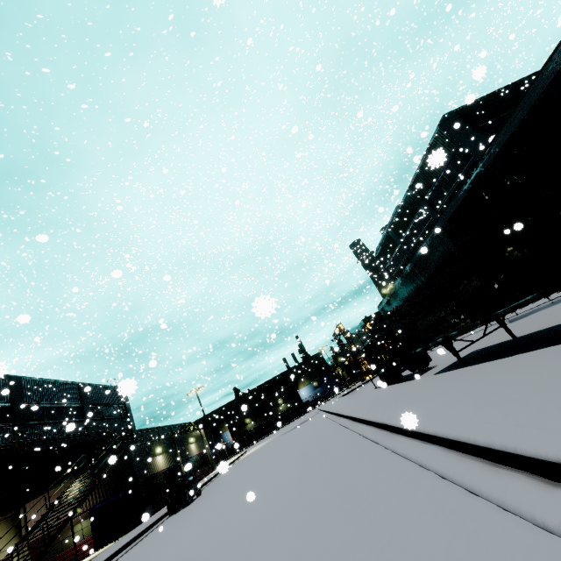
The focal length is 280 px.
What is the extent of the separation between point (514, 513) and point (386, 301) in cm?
1167

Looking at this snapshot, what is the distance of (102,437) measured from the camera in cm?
2633

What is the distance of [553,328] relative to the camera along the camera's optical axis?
28.8 feet

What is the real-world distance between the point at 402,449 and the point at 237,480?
41.5 ft

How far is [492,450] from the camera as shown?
9.32ft

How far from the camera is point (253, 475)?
42.2 ft

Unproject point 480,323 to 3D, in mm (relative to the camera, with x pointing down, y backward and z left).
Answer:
(1211, -7992, -5707)

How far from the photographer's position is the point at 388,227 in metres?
39.4

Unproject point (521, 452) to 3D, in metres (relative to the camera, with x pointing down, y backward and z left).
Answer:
(1.48, -2.41, -2.07)

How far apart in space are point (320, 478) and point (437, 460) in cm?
357

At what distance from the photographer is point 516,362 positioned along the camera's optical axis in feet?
17.3

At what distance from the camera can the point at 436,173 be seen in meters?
26.6

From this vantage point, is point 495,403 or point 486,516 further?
point 495,403

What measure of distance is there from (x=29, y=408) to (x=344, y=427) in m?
28.4

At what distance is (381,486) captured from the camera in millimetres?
4070

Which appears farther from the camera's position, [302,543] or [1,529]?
[1,529]

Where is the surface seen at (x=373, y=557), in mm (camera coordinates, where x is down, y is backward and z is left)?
(2643, -2672, -889)

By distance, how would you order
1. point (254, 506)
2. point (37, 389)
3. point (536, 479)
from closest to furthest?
1. point (536, 479)
2. point (254, 506)
3. point (37, 389)

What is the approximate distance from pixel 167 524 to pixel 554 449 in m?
16.7

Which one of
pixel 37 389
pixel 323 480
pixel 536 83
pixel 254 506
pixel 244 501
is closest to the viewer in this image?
pixel 536 83

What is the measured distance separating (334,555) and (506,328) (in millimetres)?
10981

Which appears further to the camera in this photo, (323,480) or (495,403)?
(323,480)

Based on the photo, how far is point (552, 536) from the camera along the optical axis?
186 centimetres
